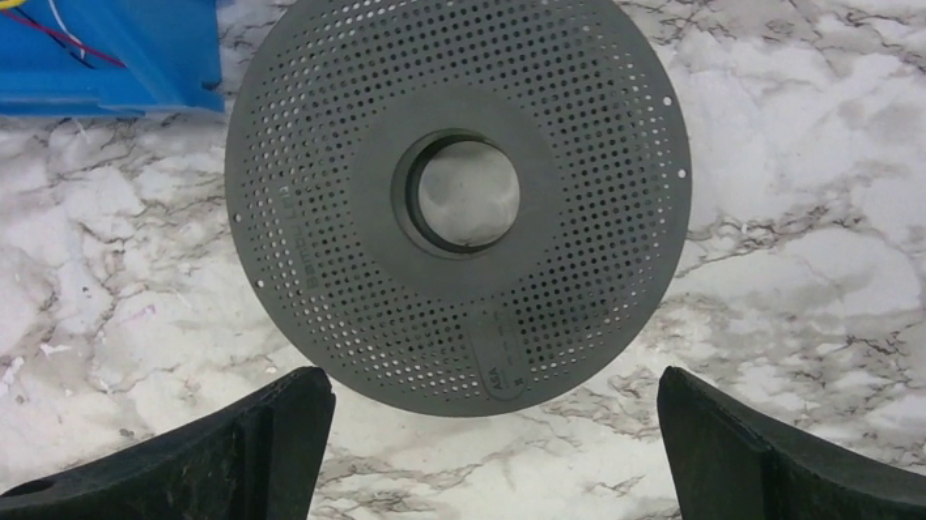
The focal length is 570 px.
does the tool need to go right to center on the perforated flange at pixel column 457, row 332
Nope
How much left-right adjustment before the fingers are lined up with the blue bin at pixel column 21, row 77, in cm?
It comes to 20.8 centimetres left.
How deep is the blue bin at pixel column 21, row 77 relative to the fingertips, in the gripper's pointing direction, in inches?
About 6.0 inches, forward only.
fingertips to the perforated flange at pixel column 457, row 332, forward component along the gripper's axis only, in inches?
The perforated flange at pixel column 457, row 332 is 2.9 inches ahead.
